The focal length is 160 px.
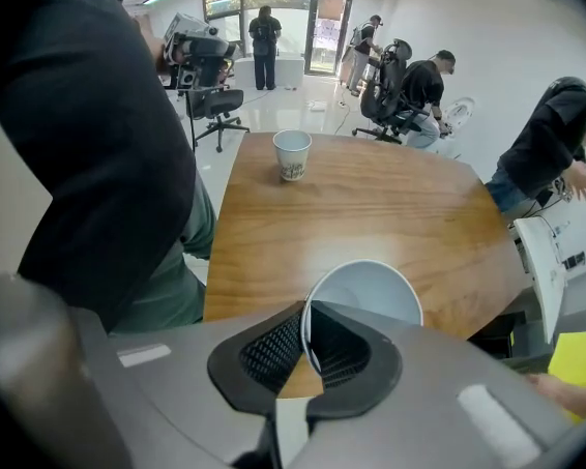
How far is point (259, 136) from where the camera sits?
0.41 metres

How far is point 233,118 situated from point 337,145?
74.58 inches

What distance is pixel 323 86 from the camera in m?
2.49

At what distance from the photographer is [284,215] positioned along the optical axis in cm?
29.6

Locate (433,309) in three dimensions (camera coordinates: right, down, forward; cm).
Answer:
(25.9, 14.7, 21.4)

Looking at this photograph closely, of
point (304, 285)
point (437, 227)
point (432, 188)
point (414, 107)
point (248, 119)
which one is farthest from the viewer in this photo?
point (248, 119)

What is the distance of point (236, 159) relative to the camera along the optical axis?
0.36 metres

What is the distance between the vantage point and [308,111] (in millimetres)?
1924

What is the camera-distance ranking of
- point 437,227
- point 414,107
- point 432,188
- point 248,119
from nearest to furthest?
point 437,227 < point 432,188 < point 414,107 < point 248,119

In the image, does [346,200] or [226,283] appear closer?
[226,283]

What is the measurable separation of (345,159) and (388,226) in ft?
0.68

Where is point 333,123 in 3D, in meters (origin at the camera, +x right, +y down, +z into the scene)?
(0.537, -1.514, 1.784)

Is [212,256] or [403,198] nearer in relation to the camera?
[212,256]

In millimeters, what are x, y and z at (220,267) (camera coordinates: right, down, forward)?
(-124, 57, 254)

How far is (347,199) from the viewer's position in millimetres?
314

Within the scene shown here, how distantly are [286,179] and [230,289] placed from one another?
246mm

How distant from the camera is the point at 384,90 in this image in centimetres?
101.6

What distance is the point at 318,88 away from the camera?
7.920 feet

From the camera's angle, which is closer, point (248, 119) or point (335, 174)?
point (335, 174)

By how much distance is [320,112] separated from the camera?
191.9 cm

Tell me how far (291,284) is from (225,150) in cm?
176.6

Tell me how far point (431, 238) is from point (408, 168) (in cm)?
23.4

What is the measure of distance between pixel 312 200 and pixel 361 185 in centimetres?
13.0
